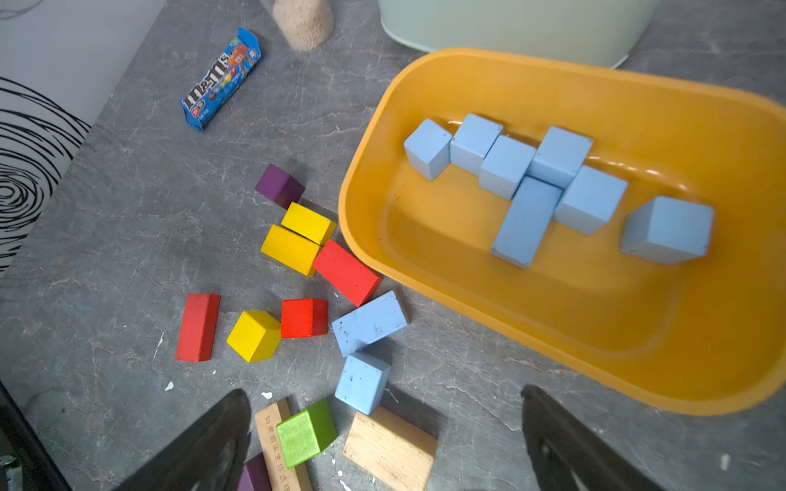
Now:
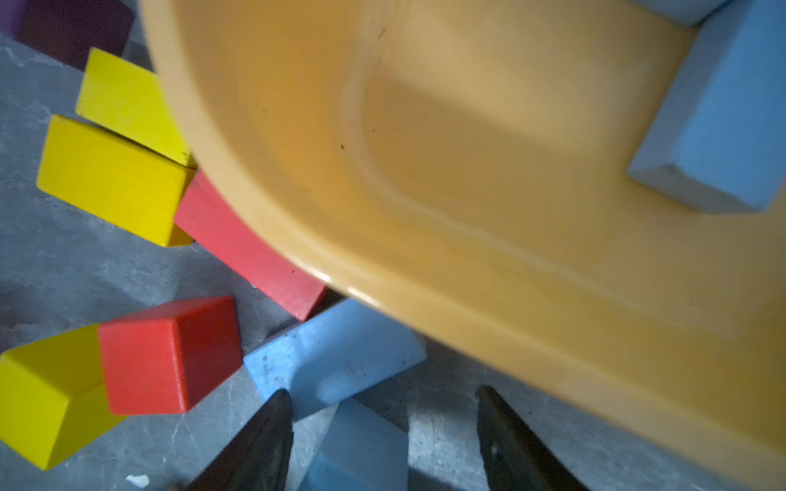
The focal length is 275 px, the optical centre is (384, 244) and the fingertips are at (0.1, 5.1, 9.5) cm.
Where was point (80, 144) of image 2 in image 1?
[281, 235]
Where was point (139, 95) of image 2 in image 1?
[305, 217]
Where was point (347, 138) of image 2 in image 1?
[381, 235]
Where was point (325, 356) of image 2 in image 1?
[365, 322]
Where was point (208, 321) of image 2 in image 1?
[321, 307]
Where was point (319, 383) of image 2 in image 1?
[362, 334]
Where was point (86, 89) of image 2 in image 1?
[286, 215]
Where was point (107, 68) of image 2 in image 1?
[295, 208]
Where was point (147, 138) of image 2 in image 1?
[307, 234]
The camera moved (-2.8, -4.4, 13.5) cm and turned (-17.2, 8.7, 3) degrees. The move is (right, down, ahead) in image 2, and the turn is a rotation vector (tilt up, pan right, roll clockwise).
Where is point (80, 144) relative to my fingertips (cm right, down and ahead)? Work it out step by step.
Same point in image 1: (281, 235)
Lens distortion: small
Without the rotation = (281, 235) rotated by (17.2, -8.7, -3) degrees = (219, 152)
Parallax in x = 219 − 80 = 139 px
Pixels from centre = 219 − 384 = -165 px
Depth = (focal length × move right − pixels from centre × move ahead) ÷ parallax = (275 × (-2.8) − (-165) × 13.5) ÷ 139 = (-770 − (-2227.5)) ÷ 139 = 1457.5 ÷ 139 = 10.5 cm
Right of the camera ≈ -11.7 cm
Down from the camera ≈ -3.6 cm
From the fingertips = (right, down, depth) − fingertips = (-11.7, -3.6, 10.5) − (0.1, 5.1, 9.5) = (-11.8, -8.7, 1.0) cm
If I closed now, would that point be between the fingertips? no
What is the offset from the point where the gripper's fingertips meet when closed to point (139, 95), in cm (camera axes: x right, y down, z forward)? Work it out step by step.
Same point in image 1: (305, 217)
Lens distortion: small
Without the rotation = (305, 217) rotated by (17.2, -8.7, -3) degrees = (245, 130)
Parallax in x = 245 − 139 = 106 px
Pixels from centre = 245 − 384 = -139 px
Depth = (focal length × move right − pixels from centre × move ahead) ÷ parallax = (275 × (-2.8) − (-139) × 13.5) ÷ 106 = (-770 − (-1876.5)) ÷ 106 = 1106.5 ÷ 106 = 10.4 cm
Right of the camera ≈ -9.3 cm
Down from the camera ≈ -5.2 cm
From the fingertips = (right, down, depth) − fingertips = (-9.3, -5.2, 10.4) − (0.1, 5.1, 9.5) = (-9.4, -10.3, 0.9) cm
If I closed now, would that point be between the fingertips? no
